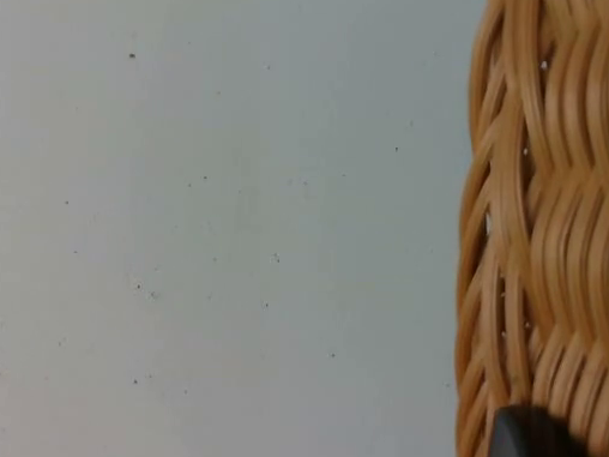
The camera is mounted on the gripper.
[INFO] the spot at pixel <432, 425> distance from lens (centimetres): 28.1
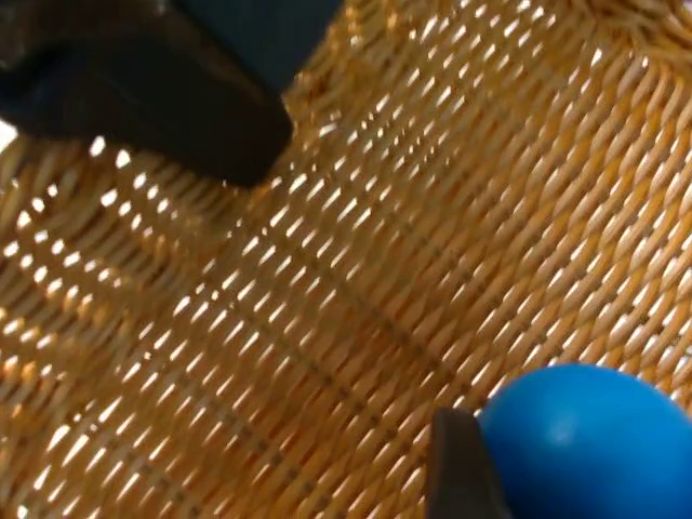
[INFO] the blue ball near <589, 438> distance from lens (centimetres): 10.4
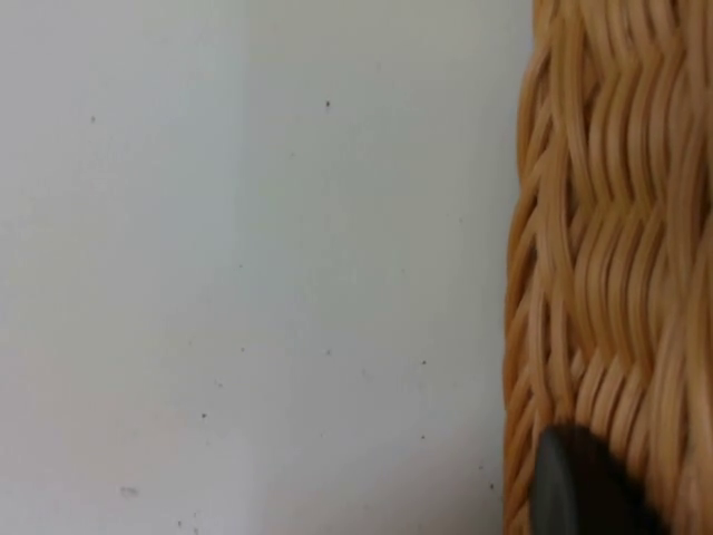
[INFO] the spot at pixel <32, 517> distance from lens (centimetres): 11.4
